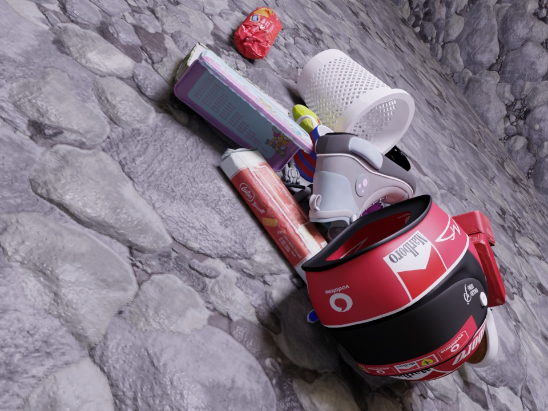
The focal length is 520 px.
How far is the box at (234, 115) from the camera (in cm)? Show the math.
Opposite edges: (187, 55), (310, 151)
Physical size ≈ 23.5 cm
Size in the image = √((310 − 187)² + (151 − 55)²) = 156 px
Distance from the camera = focal length × physical size / size in the image = 520 × 23.5 / 156 = 78.3 cm
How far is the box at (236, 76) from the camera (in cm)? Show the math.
Opposite edges: (174, 76), (289, 111)
Physical size ≈ 20.2 cm
Size in the image = √((289 − 174)² + (111 − 76)²) = 120 px
Distance from the camera = focal length × physical size / size in the image = 520 × 20.2 / 120 = 87.5 cm
